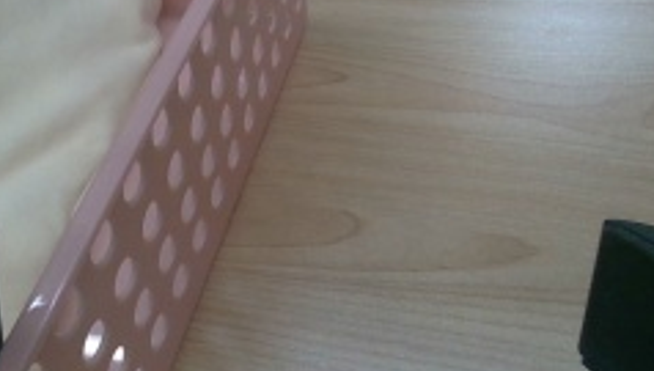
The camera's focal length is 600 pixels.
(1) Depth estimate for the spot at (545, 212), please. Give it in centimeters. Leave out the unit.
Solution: 19.1
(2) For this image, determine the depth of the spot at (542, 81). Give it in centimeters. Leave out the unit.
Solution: 22.1
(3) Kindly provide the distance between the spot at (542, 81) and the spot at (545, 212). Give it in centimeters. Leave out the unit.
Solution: 5.5
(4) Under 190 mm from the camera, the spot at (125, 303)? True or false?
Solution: True.
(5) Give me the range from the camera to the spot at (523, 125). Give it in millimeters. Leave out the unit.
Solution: 211
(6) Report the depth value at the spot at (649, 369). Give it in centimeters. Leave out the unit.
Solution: 8.0
